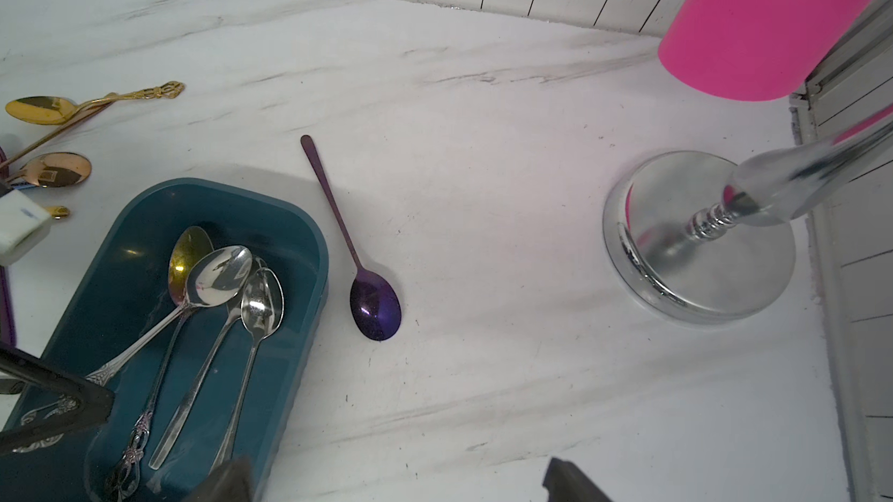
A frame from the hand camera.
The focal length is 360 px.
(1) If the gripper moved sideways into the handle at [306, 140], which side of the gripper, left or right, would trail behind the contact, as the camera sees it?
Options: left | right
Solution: right
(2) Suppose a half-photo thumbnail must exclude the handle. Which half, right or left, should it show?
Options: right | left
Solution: right
